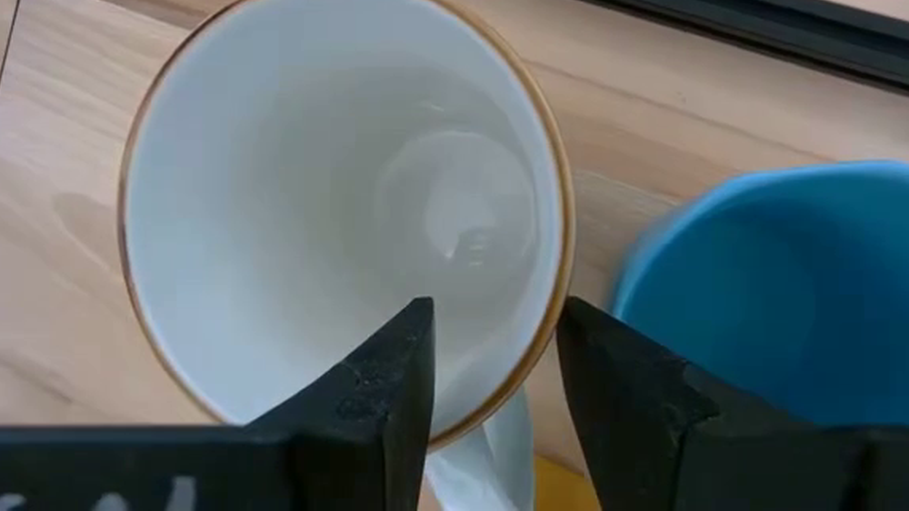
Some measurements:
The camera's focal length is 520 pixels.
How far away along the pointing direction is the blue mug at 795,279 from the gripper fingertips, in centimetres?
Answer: about 6.2 cm
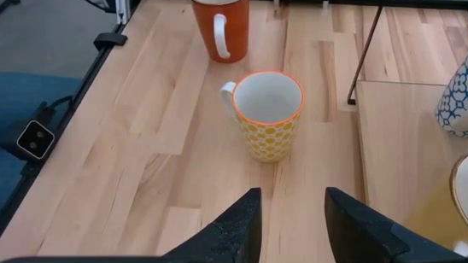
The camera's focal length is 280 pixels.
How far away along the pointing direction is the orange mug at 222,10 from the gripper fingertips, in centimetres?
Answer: about 36.0 cm
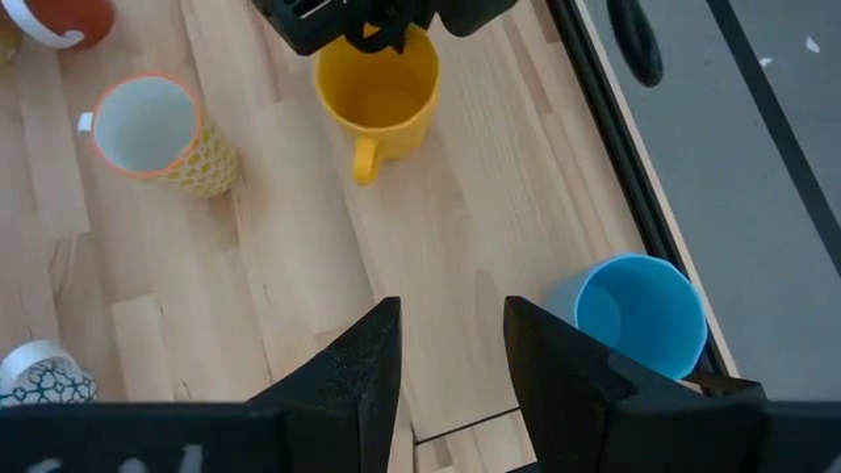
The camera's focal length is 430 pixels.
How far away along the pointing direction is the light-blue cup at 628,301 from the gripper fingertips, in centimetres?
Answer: about 20.7 cm
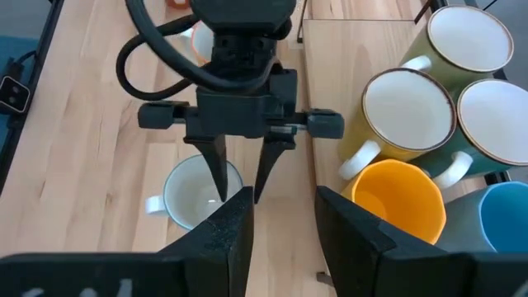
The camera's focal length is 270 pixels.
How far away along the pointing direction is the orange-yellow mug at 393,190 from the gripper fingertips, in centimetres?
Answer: about 17.5 cm
